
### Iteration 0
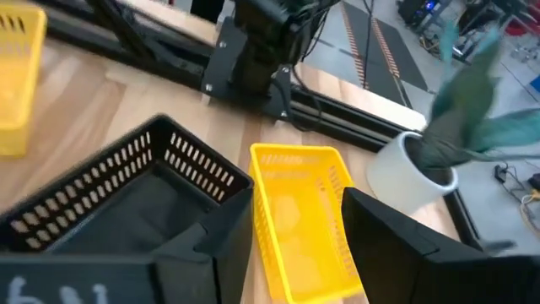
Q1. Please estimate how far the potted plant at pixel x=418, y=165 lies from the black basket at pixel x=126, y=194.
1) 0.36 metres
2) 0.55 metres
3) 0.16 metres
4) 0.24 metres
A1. 1)


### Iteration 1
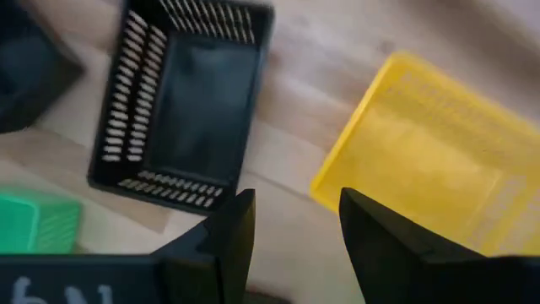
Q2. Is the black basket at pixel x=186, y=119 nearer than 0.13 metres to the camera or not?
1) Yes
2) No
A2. 2)

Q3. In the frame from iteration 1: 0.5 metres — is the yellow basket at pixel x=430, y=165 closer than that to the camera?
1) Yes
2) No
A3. 1)

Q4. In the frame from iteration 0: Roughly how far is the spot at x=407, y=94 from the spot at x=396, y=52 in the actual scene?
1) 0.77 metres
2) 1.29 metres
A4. 1)


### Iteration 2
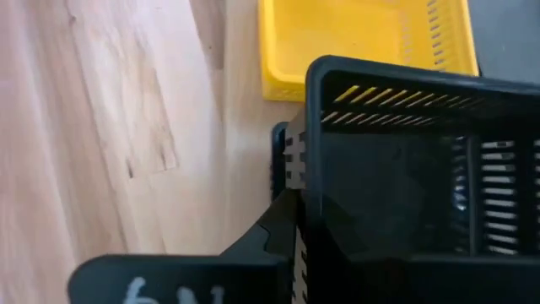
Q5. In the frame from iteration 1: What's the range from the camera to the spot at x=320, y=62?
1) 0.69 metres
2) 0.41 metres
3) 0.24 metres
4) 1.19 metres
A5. 3)


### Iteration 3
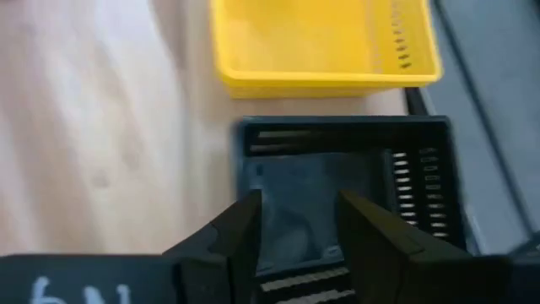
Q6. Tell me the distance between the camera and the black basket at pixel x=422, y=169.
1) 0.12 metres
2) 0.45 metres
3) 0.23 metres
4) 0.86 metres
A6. 3)

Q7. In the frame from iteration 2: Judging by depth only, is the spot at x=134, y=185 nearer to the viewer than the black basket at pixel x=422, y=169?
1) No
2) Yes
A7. 1)

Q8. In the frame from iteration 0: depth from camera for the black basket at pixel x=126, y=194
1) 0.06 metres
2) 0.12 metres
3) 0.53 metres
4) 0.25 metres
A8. 4)

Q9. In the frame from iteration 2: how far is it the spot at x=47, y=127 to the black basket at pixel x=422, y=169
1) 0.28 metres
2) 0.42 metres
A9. 1)

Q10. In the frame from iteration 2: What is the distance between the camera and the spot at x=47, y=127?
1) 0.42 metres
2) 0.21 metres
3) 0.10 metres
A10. 2)

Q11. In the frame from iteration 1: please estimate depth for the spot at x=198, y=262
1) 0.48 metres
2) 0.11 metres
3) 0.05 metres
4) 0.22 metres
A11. 3)

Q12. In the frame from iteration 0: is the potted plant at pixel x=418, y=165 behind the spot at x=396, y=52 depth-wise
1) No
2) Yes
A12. 1)

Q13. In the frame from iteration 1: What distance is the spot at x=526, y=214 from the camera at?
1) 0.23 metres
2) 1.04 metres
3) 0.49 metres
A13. 1)

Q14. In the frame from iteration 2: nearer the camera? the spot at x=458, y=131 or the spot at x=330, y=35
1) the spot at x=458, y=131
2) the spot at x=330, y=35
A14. 1)

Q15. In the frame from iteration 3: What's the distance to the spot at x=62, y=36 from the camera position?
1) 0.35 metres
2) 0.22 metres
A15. 2)

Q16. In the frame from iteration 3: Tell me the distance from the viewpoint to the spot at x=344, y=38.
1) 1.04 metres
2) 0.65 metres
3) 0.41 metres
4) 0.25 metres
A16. 4)

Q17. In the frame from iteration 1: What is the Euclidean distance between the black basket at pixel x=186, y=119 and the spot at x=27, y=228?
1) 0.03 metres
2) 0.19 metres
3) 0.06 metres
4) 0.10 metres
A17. 2)

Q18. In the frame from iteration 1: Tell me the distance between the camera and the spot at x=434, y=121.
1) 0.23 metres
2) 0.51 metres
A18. 1)

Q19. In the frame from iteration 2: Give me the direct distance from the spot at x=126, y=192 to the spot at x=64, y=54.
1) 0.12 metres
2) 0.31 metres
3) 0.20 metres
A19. 1)

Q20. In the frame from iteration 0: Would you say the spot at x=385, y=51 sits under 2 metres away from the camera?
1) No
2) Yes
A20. 1)

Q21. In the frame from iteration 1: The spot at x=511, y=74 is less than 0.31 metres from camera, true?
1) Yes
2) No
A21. 1)

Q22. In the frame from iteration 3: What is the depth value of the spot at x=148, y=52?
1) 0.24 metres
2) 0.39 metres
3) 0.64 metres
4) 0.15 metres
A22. 1)

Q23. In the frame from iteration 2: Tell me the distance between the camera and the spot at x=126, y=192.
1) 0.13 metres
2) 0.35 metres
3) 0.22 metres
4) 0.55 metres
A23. 3)

